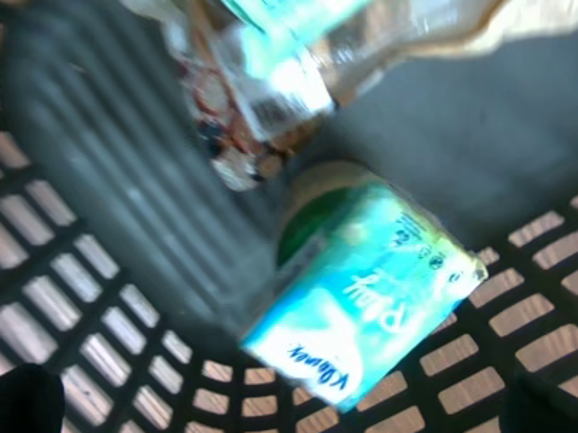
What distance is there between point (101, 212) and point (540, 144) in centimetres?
24.2

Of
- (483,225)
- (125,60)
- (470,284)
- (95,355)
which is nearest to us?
(470,284)

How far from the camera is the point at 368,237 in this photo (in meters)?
0.148

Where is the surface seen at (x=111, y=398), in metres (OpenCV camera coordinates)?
(-0.078, 0.079, 0.197)

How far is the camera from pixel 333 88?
0.202 meters

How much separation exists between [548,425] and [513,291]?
15.3 centimetres

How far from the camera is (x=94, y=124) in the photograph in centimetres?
24.1

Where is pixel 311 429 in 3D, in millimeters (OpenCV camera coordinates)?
(11, 103, 219)

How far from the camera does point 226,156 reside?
0.226 meters

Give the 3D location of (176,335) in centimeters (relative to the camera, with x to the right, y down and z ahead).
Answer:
(-6.4, 6.8, 26.1)

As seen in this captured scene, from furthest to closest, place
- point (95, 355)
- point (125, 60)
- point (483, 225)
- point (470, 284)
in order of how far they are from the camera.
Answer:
point (483, 225)
point (125, 60)
point (95, 355)
point (470, 284)

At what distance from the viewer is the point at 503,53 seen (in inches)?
9.39

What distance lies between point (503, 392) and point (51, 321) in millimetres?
187

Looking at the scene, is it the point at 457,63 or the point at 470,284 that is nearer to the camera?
the point at 470,284

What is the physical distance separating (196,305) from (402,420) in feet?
0.442

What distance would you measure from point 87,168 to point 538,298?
23.3cm

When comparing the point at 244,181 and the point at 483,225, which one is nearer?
the point at 244,181

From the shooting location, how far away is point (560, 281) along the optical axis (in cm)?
21.0

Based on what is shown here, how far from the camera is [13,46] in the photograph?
0.708 ft

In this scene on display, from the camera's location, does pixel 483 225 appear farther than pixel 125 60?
Yes

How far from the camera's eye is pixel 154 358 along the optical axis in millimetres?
234

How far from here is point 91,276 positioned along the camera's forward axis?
22.5 cm
